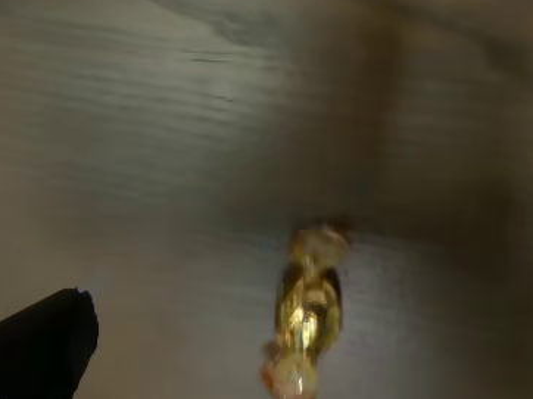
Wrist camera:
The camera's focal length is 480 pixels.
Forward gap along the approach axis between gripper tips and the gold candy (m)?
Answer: 0.032
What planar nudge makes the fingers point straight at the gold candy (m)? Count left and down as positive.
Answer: 0.005, 0.037
